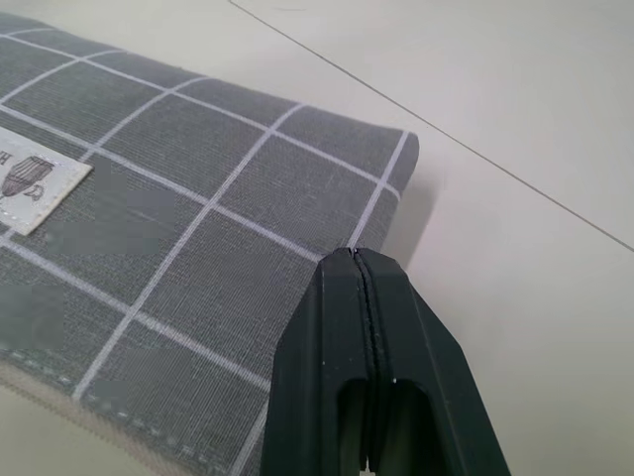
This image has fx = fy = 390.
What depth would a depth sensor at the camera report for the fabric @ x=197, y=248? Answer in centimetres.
10.2
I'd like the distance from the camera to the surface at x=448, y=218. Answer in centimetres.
14.7
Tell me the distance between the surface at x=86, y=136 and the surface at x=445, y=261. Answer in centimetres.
12.4
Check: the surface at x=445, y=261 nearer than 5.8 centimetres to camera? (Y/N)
N
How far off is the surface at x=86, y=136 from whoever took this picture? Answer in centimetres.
12.3
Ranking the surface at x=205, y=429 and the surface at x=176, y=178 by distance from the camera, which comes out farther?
surface at x=176, y=178
